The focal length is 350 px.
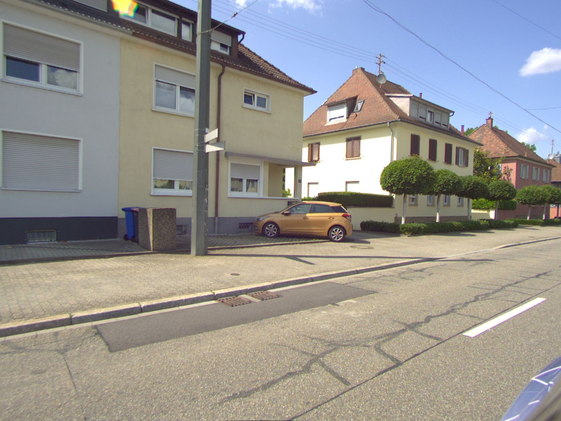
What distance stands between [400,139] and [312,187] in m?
7.98

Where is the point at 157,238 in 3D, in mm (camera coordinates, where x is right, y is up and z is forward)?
(-3289, -716, 9126)

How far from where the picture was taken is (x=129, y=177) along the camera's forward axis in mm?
11595

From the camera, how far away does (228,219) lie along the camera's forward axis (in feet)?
46.9

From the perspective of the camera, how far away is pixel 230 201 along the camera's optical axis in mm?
14361

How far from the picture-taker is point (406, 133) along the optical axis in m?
23.2

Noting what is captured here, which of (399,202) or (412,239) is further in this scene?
(399,202)

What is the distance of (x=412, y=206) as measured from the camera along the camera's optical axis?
23.9 meters

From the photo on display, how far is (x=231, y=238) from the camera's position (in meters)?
12.4

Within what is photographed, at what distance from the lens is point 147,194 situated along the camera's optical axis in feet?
39.5

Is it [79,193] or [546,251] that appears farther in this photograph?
[546,251]

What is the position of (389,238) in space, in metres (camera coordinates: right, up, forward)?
(4.79, -1.20, 15.64)

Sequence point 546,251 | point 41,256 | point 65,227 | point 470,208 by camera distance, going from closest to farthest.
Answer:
1. point 41,256
2. point 65,227
3. point 546,251
4. point 470,208

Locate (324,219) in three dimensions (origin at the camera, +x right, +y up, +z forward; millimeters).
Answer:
(1682, -313, 13426)

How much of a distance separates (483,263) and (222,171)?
31.0 ft

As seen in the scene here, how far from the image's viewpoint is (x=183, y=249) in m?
9.48

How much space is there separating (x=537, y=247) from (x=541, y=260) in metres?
4.37

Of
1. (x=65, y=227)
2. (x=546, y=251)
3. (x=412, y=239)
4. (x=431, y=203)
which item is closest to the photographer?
(x=65, y=227)

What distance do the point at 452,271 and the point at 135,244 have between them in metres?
8.72

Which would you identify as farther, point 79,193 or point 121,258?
point 79,193

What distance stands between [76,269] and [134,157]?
5.74 m

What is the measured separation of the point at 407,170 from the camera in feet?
61.0

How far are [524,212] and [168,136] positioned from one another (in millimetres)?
39942
